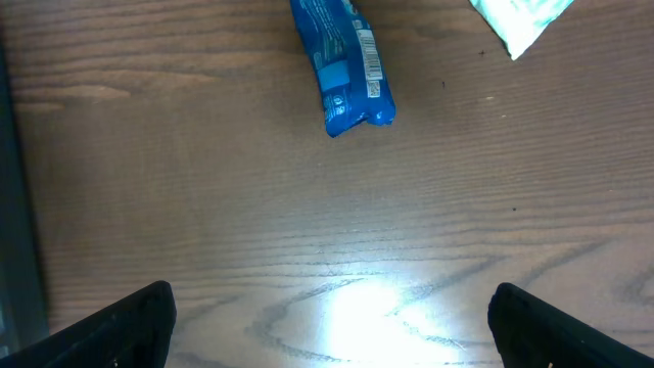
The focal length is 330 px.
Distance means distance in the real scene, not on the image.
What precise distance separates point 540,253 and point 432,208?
0.310ft

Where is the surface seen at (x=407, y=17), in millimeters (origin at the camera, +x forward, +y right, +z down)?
(261, 61, -132)

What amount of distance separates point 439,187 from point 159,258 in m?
0.244

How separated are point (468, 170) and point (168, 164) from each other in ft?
0.814

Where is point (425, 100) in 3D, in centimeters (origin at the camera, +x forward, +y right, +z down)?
(26.5, 7.7, -6.7)

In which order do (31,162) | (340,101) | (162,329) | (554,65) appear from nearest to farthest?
(162,329)
(340,101)
(554,65)
(31,162)

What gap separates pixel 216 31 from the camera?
0.269m

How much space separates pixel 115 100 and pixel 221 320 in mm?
207

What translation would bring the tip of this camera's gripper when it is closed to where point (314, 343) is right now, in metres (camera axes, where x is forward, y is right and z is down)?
(0.188, -0.012, 0.102)

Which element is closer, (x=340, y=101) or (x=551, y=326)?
(x=551, y=326)

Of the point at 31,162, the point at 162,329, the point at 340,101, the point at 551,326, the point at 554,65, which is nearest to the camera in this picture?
the point at 551,326

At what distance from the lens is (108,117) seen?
278 millimetres

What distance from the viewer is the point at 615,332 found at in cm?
26.9

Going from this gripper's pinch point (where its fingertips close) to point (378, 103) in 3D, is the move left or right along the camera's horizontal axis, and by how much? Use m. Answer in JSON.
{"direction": "right", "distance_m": 0.036}

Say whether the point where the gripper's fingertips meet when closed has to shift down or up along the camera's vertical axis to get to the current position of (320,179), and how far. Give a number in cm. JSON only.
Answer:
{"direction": "up", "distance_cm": 3.8}

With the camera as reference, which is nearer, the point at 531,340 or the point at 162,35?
the point at 531,340

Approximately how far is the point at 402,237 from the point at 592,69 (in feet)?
0.652

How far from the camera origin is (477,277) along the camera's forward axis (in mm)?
272

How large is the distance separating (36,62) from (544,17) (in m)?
0.417

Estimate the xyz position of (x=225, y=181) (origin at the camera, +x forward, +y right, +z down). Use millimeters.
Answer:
(277, -87, -3)

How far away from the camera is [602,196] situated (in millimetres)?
262

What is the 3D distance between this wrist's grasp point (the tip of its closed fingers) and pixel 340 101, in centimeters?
16.8

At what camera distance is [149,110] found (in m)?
0.276

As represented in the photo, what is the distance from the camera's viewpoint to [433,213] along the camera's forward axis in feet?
0.887

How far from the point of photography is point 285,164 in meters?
0.274

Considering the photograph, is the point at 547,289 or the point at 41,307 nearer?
the point at 547,289

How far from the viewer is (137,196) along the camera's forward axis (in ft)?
0.925
